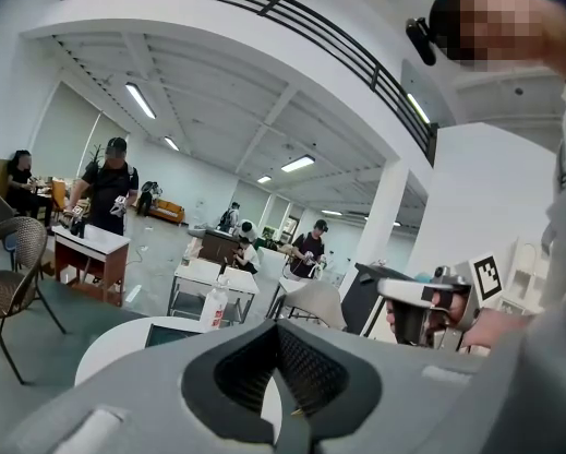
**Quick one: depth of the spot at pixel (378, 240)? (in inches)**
69.4 in

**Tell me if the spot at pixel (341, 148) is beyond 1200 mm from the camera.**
yes

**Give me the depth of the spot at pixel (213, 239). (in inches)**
132.3 in

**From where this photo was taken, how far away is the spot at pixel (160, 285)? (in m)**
1.925 m

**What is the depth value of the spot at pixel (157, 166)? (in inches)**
173.2 in

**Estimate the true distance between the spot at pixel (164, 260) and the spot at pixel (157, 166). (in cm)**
359.6 cm

